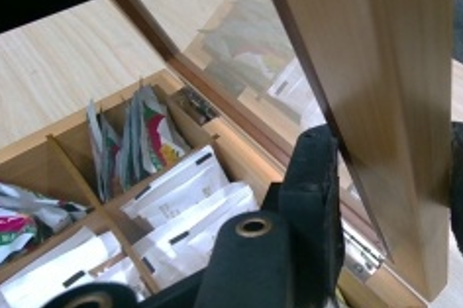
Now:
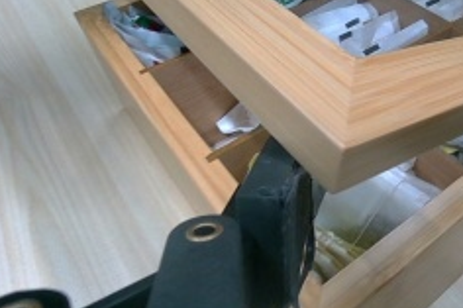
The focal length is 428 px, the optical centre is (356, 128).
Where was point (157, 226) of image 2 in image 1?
out of view
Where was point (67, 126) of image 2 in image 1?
out of view
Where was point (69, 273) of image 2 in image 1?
out of view
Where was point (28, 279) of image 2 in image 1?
out of view
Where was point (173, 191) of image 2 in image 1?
out of view
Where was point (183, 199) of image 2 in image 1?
out of view
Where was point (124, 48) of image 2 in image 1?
out of view
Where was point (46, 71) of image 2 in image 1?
out of view
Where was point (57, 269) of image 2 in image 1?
out of view
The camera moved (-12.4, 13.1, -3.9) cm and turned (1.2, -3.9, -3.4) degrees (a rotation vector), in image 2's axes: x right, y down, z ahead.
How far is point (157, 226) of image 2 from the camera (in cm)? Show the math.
In image 1: out of view, so can't triangulate
Estimated depth ≈ 22.8 cm
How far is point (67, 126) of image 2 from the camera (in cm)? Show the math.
In image 1: out of view, so can't triangulate
Estimated depth ≈ 27.9 cm
